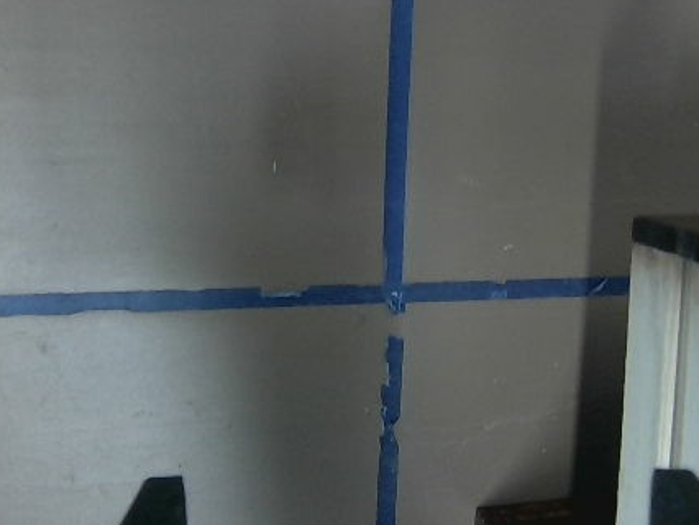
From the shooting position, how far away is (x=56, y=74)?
0.30m

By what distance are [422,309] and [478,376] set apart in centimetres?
4.8

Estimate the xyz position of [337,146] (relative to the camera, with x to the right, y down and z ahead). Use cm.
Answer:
(-0.5, -5.1, 33.1)

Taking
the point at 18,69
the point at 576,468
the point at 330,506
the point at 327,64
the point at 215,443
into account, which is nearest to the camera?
the point at 18,69

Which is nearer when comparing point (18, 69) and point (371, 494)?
point (18, 69)

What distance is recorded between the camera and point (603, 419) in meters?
0.41

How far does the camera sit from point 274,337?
0.35 m

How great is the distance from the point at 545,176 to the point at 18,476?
273 mm

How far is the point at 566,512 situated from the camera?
0.41m

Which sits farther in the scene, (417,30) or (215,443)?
(215,443)

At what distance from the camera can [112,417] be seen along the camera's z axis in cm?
34.0

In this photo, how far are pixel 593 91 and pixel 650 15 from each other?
1.75 inches

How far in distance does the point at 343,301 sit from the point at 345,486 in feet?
0.31

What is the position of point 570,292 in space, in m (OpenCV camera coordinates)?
(0.110, 0.015, 0.380)

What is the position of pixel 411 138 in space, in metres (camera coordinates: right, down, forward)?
(0.028, -0.056, 0.337)

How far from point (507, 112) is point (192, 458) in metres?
0.21

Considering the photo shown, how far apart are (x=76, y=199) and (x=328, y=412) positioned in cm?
15.1

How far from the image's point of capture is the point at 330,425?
0.37m

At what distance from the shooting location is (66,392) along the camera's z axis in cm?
33.2

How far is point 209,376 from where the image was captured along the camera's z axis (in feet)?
1.13

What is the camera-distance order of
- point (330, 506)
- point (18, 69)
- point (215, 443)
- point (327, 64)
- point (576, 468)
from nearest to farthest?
1. point (18, 69)
2. point (327, 64)
3. point (215, 443)
4. point (330, 506)
5. point (576, 468)

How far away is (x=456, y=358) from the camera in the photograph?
37.4 centimetres

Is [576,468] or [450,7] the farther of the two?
[576,468]
